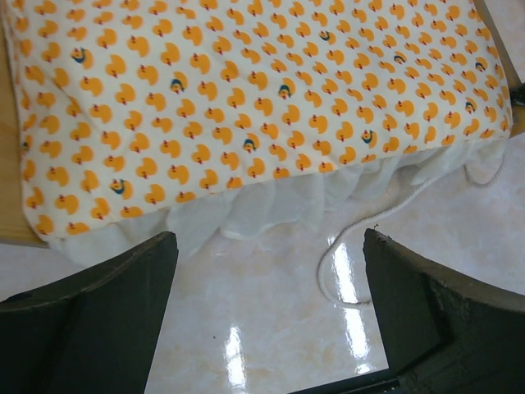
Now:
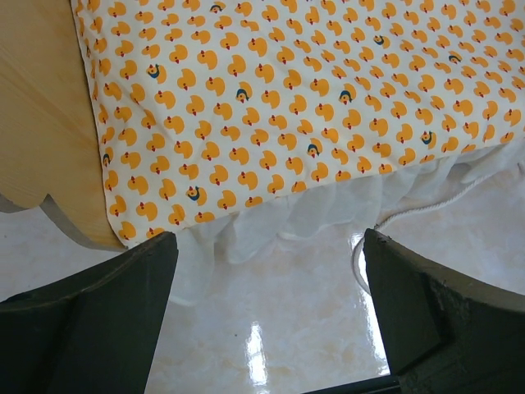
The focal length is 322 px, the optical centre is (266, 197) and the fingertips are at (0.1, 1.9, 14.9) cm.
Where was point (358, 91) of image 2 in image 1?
[298, 86]
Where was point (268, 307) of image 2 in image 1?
[247, 308]
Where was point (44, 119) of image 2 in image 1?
out of view
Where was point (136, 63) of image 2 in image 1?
[60, 46]
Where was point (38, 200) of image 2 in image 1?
out of view
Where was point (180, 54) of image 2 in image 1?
[108, 39]
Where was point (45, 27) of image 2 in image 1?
out of view
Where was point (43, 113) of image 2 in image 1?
out of view
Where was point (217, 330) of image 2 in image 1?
[195, 332]
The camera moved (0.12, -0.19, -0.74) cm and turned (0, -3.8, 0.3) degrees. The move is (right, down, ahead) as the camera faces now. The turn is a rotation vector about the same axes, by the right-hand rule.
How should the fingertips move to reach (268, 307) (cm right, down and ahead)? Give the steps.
In image 1: (247, 308)
Lens distortion: small
Corrected for the turn = (247, 308) rotated by (0, 3.8, -0.3) degrees = (269, 308)
Disparity in x = 269 − 268 = 1 px, too small to triangulate
Depth by eye ≈ 36.2 cm
Right of the camera = (x − centre x) × depth ÷ focal length = (268 − 266) × 36.2 ÷ 322 = 0.2 cm
Down from the camera = (y − centre y) × depth ÷ focal length = (307 − 197) × 36.2 ÷ 322 = 12.4 cm
Offset = (right, down, depth) − fingertips = (0.2, 12.4, 36.2) − (0.1, 1.9, 14.9) = (0.1, 10.5, 21.3) cm
If I closed now, would that point be between the fingertips? no
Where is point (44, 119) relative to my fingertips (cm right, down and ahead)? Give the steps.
In image 1: out of view, so can't triangulate
Depth by eye ≈ 19.9 cm
Right of the camera ≈ -13.9 cm
Down from the camera ≈ -4.9 cm
Offset = (right, down, depth) − fingertips = (-13.9, -4.9, 19.9) − (0.1, 1.9, 14.9) = (-14.0, -6.8, 5.0) cm
If I closed now, would that point be between the fingertips? no
